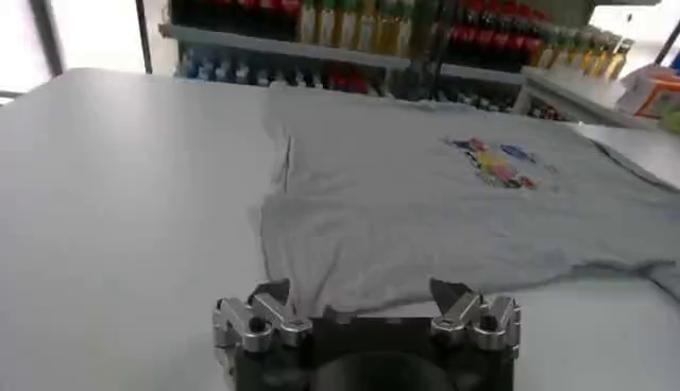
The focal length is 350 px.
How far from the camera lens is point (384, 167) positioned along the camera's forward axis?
0.42m

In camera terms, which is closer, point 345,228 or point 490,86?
point 345,228

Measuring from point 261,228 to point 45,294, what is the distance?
14.6 cm

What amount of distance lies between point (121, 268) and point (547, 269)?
1.130 ft

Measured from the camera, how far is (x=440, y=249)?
0.31m

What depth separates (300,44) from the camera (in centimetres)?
124.0

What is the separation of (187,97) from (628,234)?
59.0 centimetres

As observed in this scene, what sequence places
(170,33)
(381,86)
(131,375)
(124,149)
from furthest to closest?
(381,86), (170,33), (124,149), (131,375)

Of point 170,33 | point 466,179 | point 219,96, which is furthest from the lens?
point 170,33

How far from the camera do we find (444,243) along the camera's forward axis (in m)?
0.32

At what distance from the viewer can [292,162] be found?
0.40 m

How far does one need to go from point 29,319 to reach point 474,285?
0.978ft

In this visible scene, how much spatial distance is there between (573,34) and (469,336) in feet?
5.62

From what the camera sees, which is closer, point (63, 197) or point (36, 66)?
point (63, 197)

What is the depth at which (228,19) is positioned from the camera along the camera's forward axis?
3.938 feet

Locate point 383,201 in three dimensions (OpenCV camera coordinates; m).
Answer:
(0.043, 0.001, 0.362)

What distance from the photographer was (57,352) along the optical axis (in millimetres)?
187

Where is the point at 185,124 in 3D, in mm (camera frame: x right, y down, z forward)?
(-193, -93, 433)

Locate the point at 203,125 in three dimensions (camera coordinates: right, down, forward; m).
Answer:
(-0.173, -0.093, 0.439)

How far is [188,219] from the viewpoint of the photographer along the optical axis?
29.2 cm

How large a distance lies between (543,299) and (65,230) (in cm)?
37.8

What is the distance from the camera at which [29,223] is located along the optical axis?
0.850 ft

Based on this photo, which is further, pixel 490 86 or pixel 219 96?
pixel 490 86
